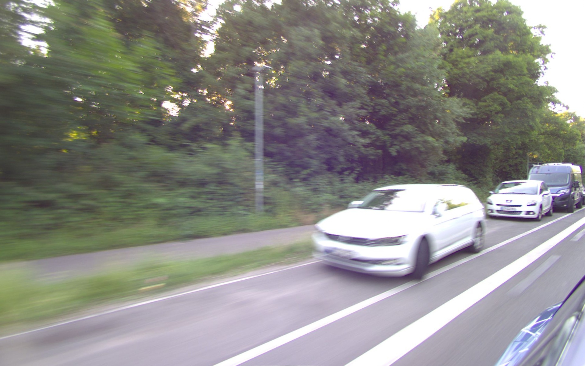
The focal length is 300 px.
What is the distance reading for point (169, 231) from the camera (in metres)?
8.13

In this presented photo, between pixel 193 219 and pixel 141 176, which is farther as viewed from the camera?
pixel 141 176

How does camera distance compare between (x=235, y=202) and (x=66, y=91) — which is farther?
(x=235, y=202)

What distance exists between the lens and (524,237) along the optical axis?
26.8 ft

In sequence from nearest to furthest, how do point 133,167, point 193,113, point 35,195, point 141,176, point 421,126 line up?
point 35,195
point 141,176
point 133,167
point 193,113
point 421,126

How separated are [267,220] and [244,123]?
548cm

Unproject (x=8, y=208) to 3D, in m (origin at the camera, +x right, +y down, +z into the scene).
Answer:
(-6.32, 0.63, 6.82)

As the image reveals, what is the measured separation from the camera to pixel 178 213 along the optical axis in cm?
890

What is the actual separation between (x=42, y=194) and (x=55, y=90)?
2.53 meters

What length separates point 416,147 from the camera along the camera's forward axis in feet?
66.0

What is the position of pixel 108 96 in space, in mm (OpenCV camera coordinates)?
(-4609, -2030, 7732)

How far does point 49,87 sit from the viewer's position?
21.8 feet

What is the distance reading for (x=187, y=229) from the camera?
8.35m

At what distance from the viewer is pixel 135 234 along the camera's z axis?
7763 millimetres

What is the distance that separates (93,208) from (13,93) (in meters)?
3.10

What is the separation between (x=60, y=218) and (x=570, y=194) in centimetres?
2115

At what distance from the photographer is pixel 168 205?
29.1ft

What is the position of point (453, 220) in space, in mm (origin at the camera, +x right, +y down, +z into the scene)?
(3004, 725, 5496)

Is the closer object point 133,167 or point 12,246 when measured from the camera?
point 12,246

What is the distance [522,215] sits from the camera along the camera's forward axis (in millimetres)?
11823

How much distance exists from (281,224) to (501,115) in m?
23.7

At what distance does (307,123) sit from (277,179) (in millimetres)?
2535

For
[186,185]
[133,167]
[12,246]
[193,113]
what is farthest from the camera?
[193,113]
